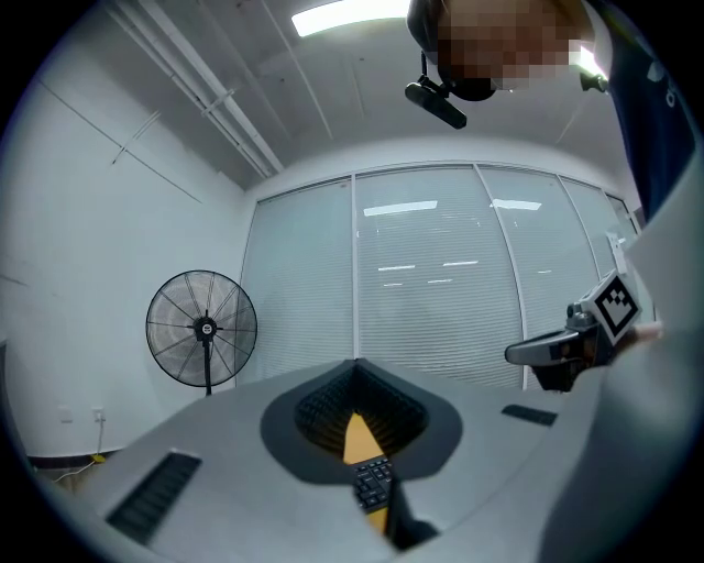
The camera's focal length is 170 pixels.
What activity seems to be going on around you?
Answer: A person demonstrating with hand-held grippers
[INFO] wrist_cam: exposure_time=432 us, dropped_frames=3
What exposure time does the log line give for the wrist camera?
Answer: The log line gives an exposure time of 432 us.
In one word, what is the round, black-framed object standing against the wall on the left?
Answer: Fan
How much depth separates the point at [402, 246] from the point at [293, 144]? Tell me briefly.
Answer: The point at [293, 144] is 25.6 inches farther back.
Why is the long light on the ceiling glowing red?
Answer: It's not red; it's glowing white.
